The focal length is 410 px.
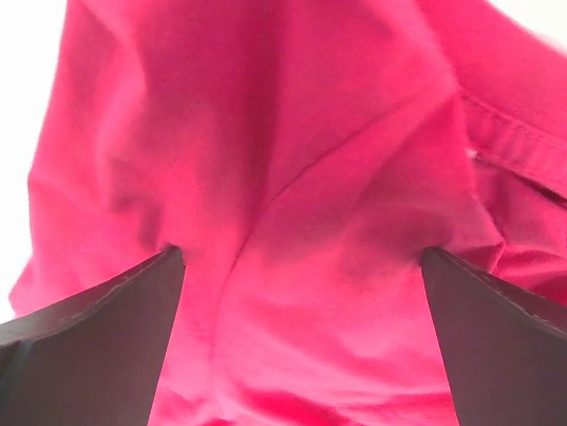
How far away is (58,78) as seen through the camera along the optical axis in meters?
0.134

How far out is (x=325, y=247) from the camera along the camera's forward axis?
0.138 m

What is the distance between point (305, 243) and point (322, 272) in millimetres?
13

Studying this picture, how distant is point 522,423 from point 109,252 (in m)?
0.142

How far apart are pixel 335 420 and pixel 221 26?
7.61 inches

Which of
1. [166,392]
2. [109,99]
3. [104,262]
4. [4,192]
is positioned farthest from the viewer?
[166,392]

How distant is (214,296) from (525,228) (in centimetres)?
11.5

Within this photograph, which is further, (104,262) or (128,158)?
(104,262)

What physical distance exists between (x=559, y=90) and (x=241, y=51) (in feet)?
0.309

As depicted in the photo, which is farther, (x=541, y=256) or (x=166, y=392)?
(x=166, y=392)

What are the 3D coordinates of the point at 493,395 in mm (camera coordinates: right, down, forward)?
(49, 43, 94)

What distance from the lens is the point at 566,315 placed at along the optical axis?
8.1 cm

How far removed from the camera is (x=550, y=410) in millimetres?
71

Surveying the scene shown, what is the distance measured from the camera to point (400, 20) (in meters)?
0.106

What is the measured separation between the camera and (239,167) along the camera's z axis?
134 millimetres

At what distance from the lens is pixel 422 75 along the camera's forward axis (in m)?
0.113

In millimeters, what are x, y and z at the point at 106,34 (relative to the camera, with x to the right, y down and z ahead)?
(-52, -53, 122)

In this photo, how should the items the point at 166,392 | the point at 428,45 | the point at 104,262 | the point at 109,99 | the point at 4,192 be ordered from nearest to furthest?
the point at 428,45, the point at 109,99, the point at 104,262, the point at 4,192, the point at 166,392

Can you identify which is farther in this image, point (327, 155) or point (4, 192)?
point (4, 192)

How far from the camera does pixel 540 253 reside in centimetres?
13.7

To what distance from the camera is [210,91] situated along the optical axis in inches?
4.84

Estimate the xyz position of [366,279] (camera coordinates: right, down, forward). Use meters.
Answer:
(0.030, 0.023, 0.145)

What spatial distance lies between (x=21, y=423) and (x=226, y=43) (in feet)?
0.323
